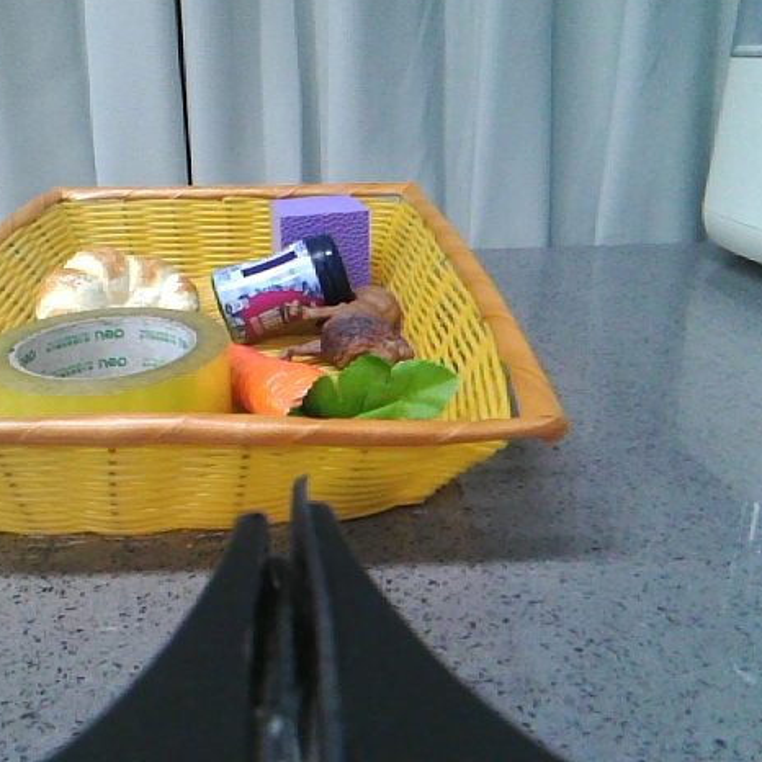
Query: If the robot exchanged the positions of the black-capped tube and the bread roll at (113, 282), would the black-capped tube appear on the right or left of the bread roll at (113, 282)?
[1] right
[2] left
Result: 2
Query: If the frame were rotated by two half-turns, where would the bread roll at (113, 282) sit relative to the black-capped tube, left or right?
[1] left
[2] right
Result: 1
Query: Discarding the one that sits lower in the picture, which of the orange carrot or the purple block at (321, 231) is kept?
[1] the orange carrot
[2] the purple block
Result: 2
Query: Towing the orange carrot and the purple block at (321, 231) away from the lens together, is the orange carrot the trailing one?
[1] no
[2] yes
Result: 2
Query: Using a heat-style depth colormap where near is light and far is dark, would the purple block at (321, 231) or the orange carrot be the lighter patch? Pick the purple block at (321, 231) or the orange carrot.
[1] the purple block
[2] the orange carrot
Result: 2
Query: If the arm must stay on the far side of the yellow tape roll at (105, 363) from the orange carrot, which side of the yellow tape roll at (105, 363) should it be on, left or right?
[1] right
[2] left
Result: 2
